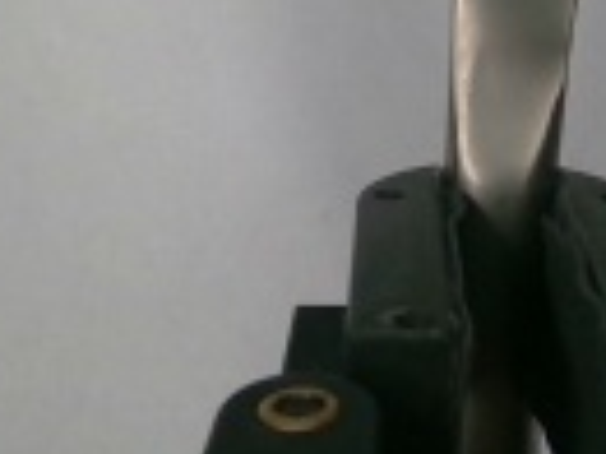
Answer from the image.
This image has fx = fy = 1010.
measured depth of the surface at x=552, y=94 (cm): 8.8
straight-line distance the surface at x=451, y=224 to the surface at x=215, y=220 (cm): 6.3
larger camera distance the surface at x=451, y=224 or the surface at x=233, y=192: surface at x=233, y=192
the surface at x=39, y=433 observed depth (cm): 14.8
the surface at x=603, y=141 z-depth (cm): 14.2
sensor-to-surface at x=215, y=220 distance (cm): 14.9
